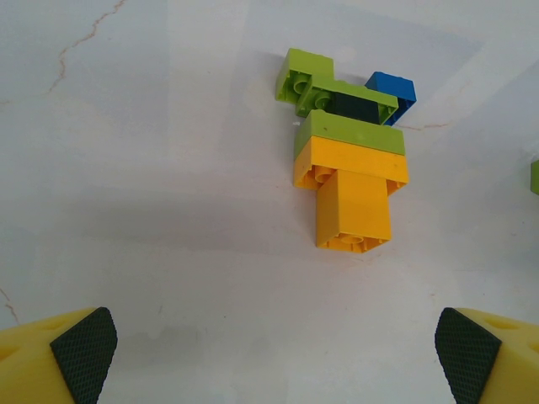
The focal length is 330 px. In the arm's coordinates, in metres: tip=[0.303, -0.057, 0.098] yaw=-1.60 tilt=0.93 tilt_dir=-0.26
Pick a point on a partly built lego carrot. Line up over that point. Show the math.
Partly built lego carrot: at (352, 189)
Going straight down, the gripper lands at: (228, 340)
Gap right in the picture ≈ 0.060 m
Gap up in the picture ≈ 0.077 m
Picture right, in the arm's axes = (cos(yaw), sin(yaw)) = (cos(-1.60), sin(-1.60)) = (-0.029, -1.000)
Picture up, in the arm's axes = (-sin(yaw), cos(yaw)) = (1.000, -0.029)
Move = gap right × picture right + gap up × picture up = 0.060 × (-0.029, -1.000) + 0.077 × (1.000, -0.029) = (0.075, -0.062) m
Goal = tip + move = (0.303, -0.057) + (0.075, -0.062) = (0.378, -0.119) m
Length of the move = √(0.075² + (-0.062)²) = 0.097 m
Lined up to begin with (within 0.02 m)? 0.097 ≥ 0.02, so no
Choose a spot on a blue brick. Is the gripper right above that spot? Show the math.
Blue brick: at (392, 87)
Going straight down, the gripper lands at: (228, 340)
Gap right in the picture ≈ 0.100 m
Gap up in the picture ≈ 0.160 m
Picture right, in the arm's axes = (cos(yaw), sin(yaw)) = (cos(-1.60), sin(-1.60)) = (-0.029, -1.000)
Picture up, in the arm's axes = (-sin(yaw), cos(yaw)) = (1.000, -0.029)
Move = gap right × picture right + gap up × picture up = 0.100 × (-0.029, -1.000) + 0.160 × (1.000, -0.029) = (0.157, -0.105) m
Goal = tip + move = (0.303, -0.057) + (0.157, -0.105) = (0.460, -0.162) m
Length of the move = √(0.157² + (-0.105)²) = 0.189 m
Lined up (within 0.02 m)? 0.189 ≥ 0.02, so no
